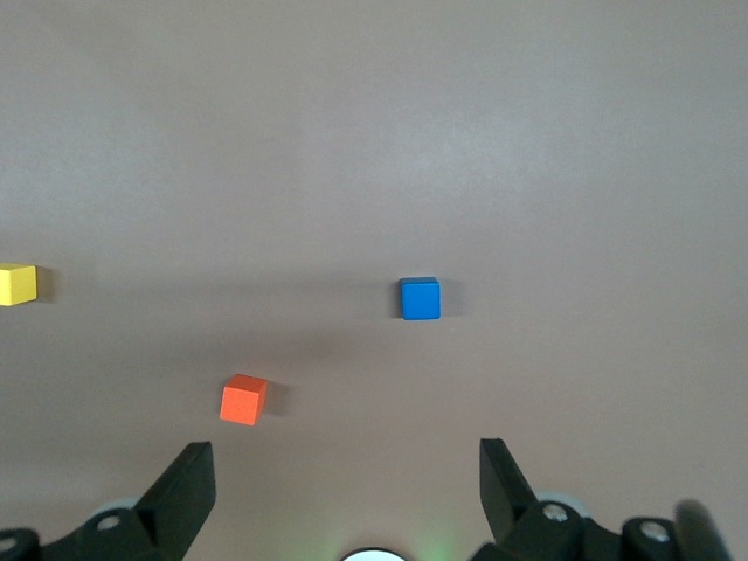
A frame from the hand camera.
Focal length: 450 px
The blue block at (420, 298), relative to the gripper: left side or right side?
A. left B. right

B.

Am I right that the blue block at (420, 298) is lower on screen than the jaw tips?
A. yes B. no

B.

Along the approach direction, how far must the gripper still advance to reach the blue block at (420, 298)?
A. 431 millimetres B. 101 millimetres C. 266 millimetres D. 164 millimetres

A.

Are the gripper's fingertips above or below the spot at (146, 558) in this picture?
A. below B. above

B.

